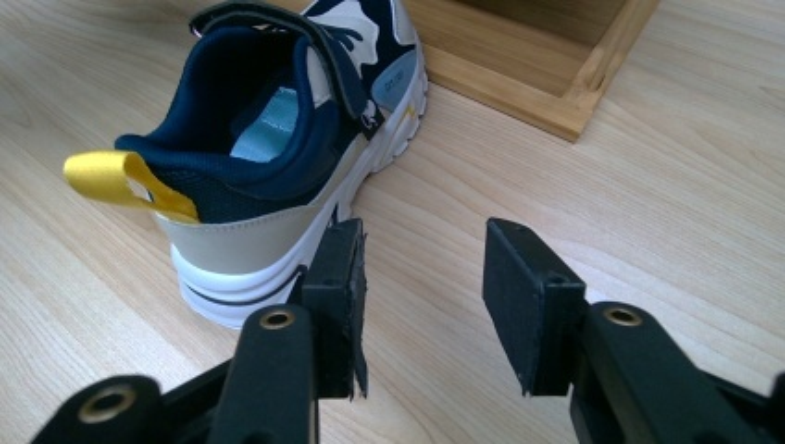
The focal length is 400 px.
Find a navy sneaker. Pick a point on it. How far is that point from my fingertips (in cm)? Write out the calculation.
Where the fingertips would meet: at (423, 245), depth ≈ 11.2 cm
Navy sneaker: at (299, 108), depth ≈ 15.9 cm
Ahead = object depth − fingertip depth = 15.9 − 11.2 = 4.7 cm
Right of the fingertips ≈ -4.6 cm
Down from the fingertips ≈ -5.2 cm
Distance = √(ahead² + right² + down²) = √(4.7² + (-4.6)² + (-5.2)²) = 8.4 cm
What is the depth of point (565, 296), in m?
0.072
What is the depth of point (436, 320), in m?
0.201
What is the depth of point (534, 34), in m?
0.284
